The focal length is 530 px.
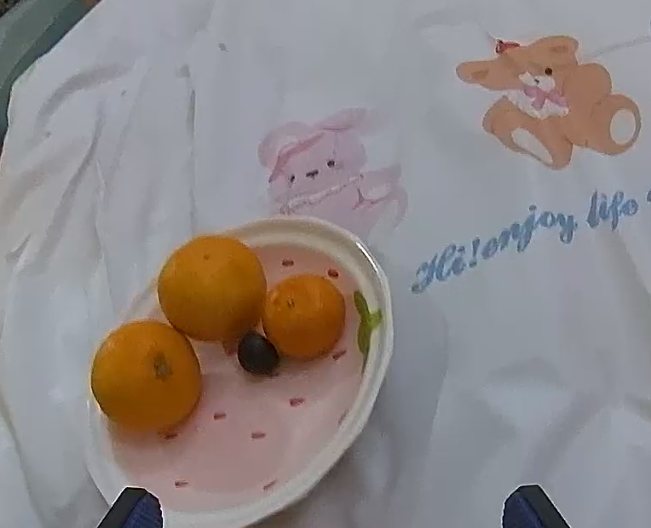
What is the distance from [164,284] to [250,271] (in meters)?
0.051

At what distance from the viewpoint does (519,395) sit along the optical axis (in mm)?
208

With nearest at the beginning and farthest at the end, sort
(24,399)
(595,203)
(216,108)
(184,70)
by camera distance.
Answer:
(595,203) → (24,399) → (216,108) → (184,70)

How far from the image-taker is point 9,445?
31.2 cm

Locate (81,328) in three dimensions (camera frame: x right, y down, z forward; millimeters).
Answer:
(-183, 43, 362)

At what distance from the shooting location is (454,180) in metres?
0.298

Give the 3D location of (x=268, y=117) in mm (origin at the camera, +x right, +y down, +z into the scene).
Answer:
(-47, -124, 430)

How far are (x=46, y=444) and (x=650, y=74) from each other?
18.40 inches

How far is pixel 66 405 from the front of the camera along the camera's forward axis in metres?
0.320

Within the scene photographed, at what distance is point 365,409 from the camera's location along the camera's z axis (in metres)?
0.218

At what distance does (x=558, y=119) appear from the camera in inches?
11.57

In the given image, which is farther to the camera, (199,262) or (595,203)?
(199,262)

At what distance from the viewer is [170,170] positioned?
1.431 feet

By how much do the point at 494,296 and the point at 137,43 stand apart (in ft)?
1.976

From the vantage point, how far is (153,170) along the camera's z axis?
0.448 metres

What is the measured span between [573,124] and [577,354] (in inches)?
6.01

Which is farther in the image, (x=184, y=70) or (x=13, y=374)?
(x=184, y=70)
